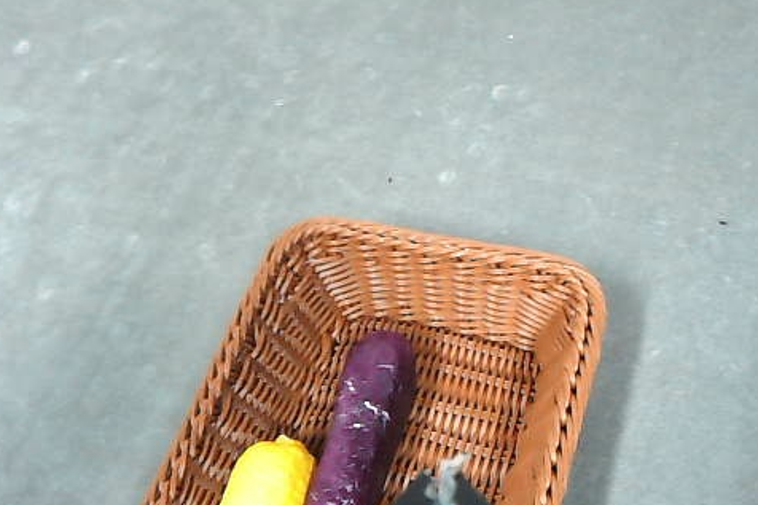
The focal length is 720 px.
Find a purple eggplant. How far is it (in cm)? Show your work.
Pixel: (378, 381)
Edge pixels: (319, 461), (384, 479)
Size in the image = sqrt((384 - 319)**2 + (479 - 461)**2) = 67 px
Actual size ~ 3.6 cm
Distance = focal length * actual size / size in the image = 720 * 3.6 / 67 = 38.7 cm
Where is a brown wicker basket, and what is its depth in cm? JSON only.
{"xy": [505, 322], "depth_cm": 41.6}
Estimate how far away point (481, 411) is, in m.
0.409
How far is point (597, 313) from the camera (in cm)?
36.4
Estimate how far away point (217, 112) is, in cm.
54.8
